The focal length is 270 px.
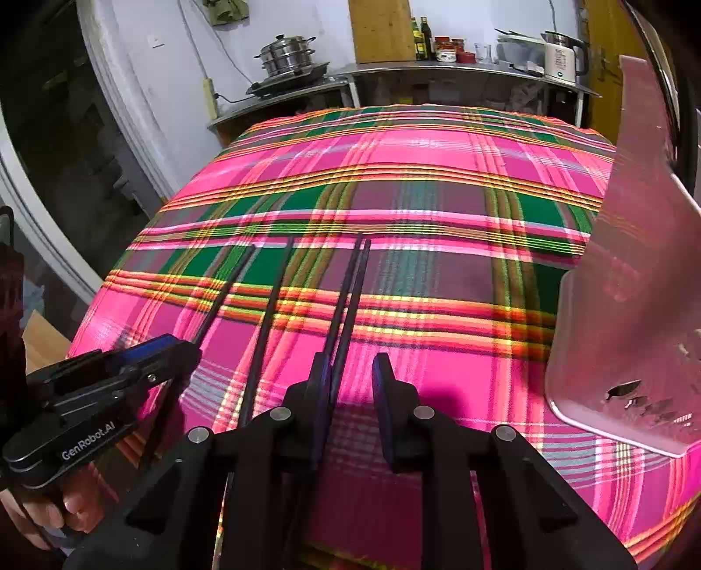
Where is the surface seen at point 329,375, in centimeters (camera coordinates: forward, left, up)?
(11.0, 0.8, -3.4)

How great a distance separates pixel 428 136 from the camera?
0.877 feet

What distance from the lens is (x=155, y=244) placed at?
0.271 m

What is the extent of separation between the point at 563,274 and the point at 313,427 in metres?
0.167

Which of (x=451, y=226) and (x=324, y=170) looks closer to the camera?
(x=451, y=226)

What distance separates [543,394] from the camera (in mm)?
98

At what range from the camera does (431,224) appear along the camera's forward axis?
17.7 cm

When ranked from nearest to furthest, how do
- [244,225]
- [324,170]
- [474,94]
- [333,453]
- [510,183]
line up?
1. [333,453]
2. [510,183]
3. [244,225]
4. [324,170]
5. [474,94]

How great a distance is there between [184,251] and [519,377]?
0.968 feet

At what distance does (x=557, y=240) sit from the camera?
146 millimetres

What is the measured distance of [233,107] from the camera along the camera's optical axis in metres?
1.068

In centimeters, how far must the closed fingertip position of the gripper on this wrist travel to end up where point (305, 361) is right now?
2.5

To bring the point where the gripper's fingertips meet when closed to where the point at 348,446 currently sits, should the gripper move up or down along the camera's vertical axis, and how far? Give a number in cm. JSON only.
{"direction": "down", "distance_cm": 3.1}

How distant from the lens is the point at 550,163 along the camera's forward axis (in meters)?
0.205

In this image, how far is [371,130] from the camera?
0.315 metres

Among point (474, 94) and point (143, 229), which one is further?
point (474, 94)

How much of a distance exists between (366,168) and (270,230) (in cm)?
10.7

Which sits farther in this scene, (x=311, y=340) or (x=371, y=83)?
(x=371, y=83)

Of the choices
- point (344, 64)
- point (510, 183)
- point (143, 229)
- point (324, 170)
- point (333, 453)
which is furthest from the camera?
point (344, 64)

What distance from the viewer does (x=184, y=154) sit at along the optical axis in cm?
97.4

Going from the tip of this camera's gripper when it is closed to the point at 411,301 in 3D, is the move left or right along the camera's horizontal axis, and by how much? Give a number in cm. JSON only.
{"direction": "right", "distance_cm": 3.4}

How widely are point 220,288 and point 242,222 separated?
80 mm

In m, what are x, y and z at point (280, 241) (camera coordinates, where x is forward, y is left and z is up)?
(0.204, 0.052, 0.041)

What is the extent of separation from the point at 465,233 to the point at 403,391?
12.2 centimetres

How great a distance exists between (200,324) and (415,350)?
5.73 inches

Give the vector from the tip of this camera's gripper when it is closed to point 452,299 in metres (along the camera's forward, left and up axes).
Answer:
(0.011, -0.056, 0.034)

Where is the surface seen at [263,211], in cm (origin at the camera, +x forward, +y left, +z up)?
(23.6, 7.9, 7.8)
